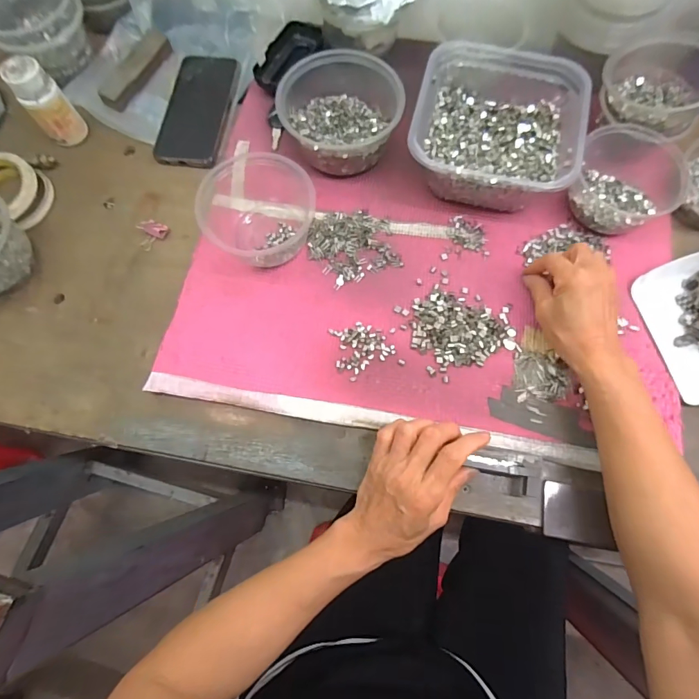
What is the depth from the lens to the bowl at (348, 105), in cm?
47.4
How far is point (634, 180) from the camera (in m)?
0.431
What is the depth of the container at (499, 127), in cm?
46.3
